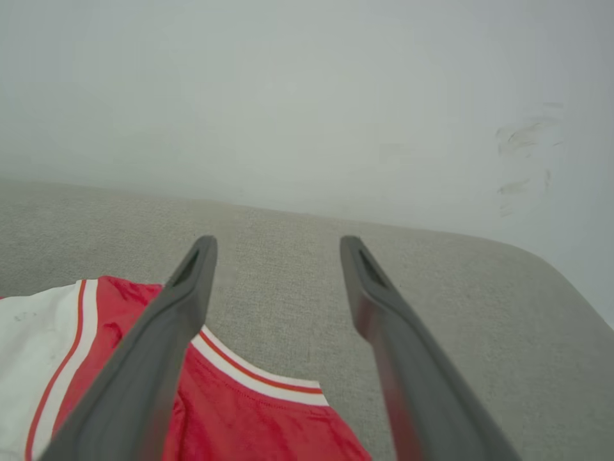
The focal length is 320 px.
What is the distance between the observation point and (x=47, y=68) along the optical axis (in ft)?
1.660

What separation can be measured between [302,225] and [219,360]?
0.232 meters

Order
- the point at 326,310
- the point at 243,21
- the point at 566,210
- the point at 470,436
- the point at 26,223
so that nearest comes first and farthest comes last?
the point at 470,436 → the point at 326,310 → the point at 26,223 → the point at 243,21 → the point at 566,210

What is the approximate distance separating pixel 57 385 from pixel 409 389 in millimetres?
199

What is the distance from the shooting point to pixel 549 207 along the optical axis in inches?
23.04

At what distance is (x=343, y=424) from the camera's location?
0.637 ft

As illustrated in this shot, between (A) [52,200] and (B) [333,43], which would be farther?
(B) [333,43]

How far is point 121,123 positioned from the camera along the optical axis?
54.7 centimetres

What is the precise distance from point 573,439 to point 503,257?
23.3 cm

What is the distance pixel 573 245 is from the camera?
2.032 ft

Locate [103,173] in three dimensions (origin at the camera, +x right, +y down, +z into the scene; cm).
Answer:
(-41.3, -11.6, 59.8)

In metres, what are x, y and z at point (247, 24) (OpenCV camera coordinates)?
(-0.091, -0.315, 0.465)

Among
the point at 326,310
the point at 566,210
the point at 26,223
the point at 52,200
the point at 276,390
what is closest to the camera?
the point at 276,390

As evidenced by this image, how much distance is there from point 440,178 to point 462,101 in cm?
12.8

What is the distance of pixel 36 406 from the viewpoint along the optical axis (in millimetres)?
152

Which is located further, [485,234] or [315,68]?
[485,234]

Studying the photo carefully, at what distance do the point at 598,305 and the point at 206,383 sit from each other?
82.3 cm

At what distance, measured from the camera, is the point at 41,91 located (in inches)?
20.67

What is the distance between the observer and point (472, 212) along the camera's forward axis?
59.8 centimetres

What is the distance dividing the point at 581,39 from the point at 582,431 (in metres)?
0.509

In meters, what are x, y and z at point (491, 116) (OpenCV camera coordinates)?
(0.289, -0.180, 0.516)

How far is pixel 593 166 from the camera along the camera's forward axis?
54.5 centimetres

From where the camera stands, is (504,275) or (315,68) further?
(315,68)
